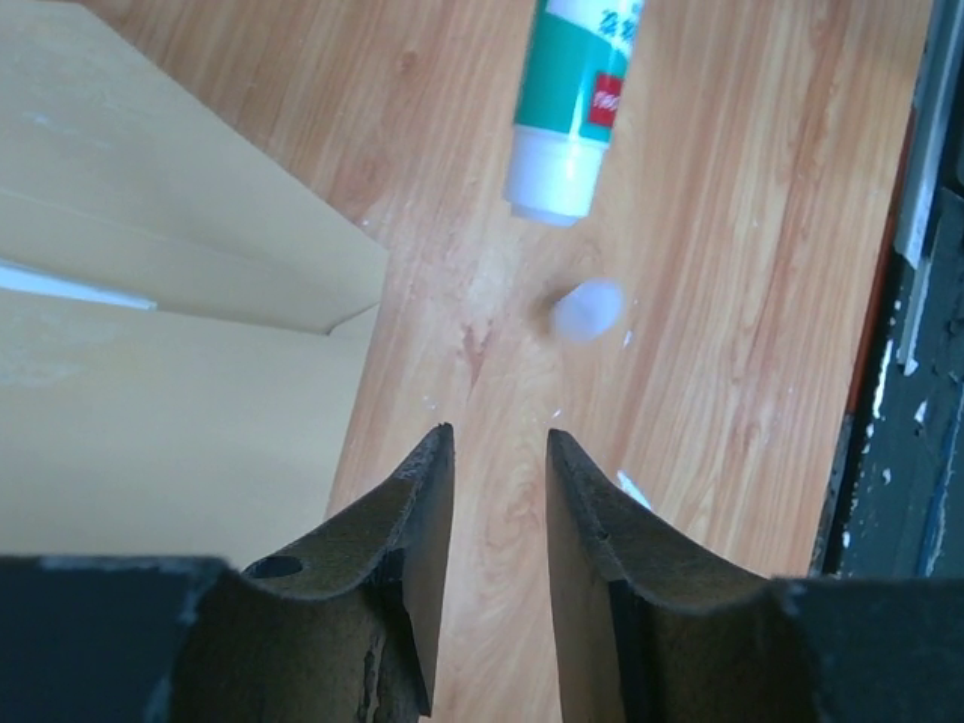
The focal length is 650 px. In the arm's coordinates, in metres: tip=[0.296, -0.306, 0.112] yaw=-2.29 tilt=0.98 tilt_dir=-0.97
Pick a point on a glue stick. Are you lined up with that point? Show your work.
Glue stick: at (562, 86)
Where the gripper would land if lowered straight down: (405, 424)
Gap right in the image ~ -0.004 m
Gap up in the image ~ 0.065 m
Image right, in the arm's axes = (cos(yaw), sin(yaw)) = (cos(-2.29), sin(-2.29)) = (-0.659, -0.752)
Image up, in the arm's axes = (-sin(yaw), cos(yaw)) = (0.752, -0.659)
Move = gap right * image right + gap up * image up = -0.004 * (-0.659, -0.752) + 0.065 * (0.752, -0.659) = (0.052, -0.040) m
Goal = tip + move = (0.296, -0.306) + (0.052, -0.040) = (0.348, -0.346) m
Distance to move = sqrt(0.052**2 + (-0.040)**2) = 0.066 m
Lined up (within 0.02 m)? 0.066 >= 0.02, so no
